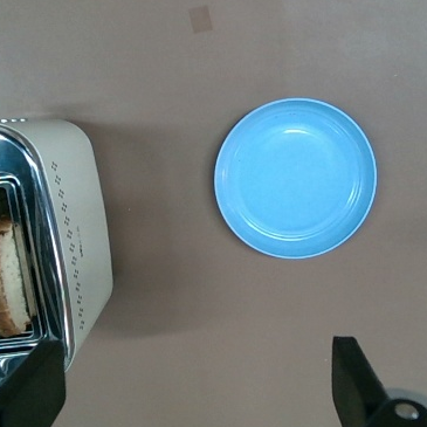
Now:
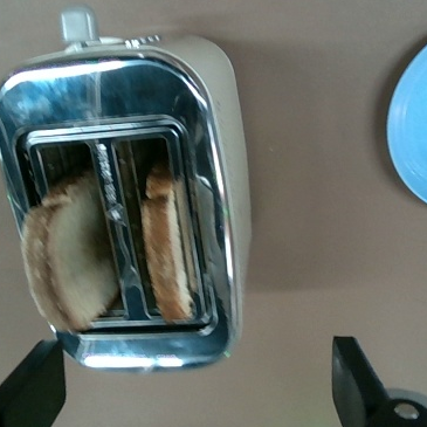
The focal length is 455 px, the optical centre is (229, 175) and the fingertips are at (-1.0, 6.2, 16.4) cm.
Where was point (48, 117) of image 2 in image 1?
out of view
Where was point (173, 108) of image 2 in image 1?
[11, 166]
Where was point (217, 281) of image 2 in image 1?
[51, 304]
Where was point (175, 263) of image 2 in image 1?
[4, 280]
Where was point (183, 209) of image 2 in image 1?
[22, 246]
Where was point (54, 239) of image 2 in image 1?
out of view
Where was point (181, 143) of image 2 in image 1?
[18, 192]
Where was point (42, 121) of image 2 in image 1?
out of view
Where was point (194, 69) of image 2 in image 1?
[30, 139]
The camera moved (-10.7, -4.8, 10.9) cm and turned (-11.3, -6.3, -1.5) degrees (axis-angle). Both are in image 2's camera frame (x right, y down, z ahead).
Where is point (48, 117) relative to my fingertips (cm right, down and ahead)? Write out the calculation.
Same point in image 1: out of view, so can't triangulate
Depth by eye ≈ 29.0 cm
Right of the camera = (x - centre x) × depth / focal length = (48 - 229) × 29.0 / 455 = -11.5 cm
Down from the camera = (y - centre y) × depth / focal length = (117 - 175) × 29.0 / 455 = -3.7 cm
From the fingertips = (right, down, depth) - fingertips = (-11.5, -3.7, 29.0) - (-1.0, 6.2, 16.4) = (-10.5, -9.9, 12.6) cm
Is that point where the fingertips would close? no
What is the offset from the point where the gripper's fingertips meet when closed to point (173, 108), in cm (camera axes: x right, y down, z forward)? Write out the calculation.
Same point in image 1: (11, 166)
Lens distortion: small
With the camera's turn undone = (11, 166) rotated by (11.3, 6.3, 1.5) degrees = (67, 72)
Shift in x = 67 - 173 = -106 px
Pixels from centre = 67 - 229 = -162 px
Depth = (focal length × move right - pixels from centre × move ahead) / shift = (455 × (-10.7) - (-162) × 10.9) / (-106) = (-4868.5 - (-1765.8)) / (-106) = -3102.7 / (-106) = 29.3 cm
Right of the camera = (x - centre x) × depth / focal length = (173 - 229) × 29.3 / 455 = -3.6 cm
Down from the camera = (y - centre y) × depth / focal length = (108 - 175) × 29.3 / 455 = -4.3 cm
From the fingertips = (right, down, depth) - fingertips = (-3.6, -4.3, 29.3) - (-1.0, 6.2, 16.4) = (-2.6, -10.5, 12.9) cm
Is that point where the fingertips would close? no
